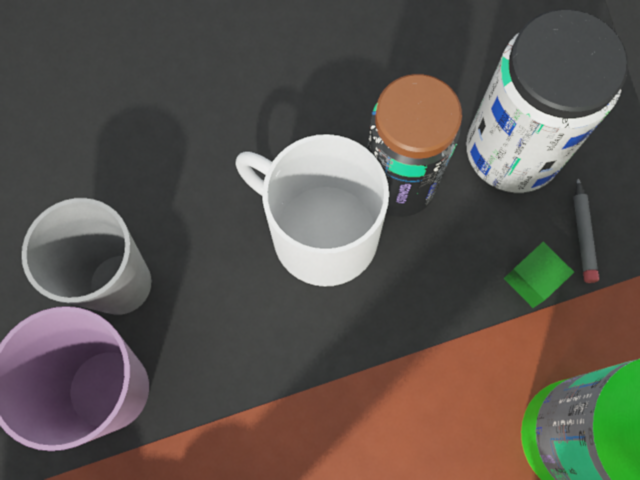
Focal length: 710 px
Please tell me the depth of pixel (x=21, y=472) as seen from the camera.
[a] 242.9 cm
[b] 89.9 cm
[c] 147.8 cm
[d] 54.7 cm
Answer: d
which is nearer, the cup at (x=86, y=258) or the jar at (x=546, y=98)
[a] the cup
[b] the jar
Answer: b
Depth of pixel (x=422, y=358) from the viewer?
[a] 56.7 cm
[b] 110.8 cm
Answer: a
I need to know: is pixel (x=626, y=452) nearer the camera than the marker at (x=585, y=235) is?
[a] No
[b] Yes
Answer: b
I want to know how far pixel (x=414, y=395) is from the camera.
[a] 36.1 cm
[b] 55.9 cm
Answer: b
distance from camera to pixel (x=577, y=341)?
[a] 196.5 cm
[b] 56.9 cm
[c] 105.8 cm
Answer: b
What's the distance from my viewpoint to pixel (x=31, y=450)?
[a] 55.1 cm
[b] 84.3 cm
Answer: a
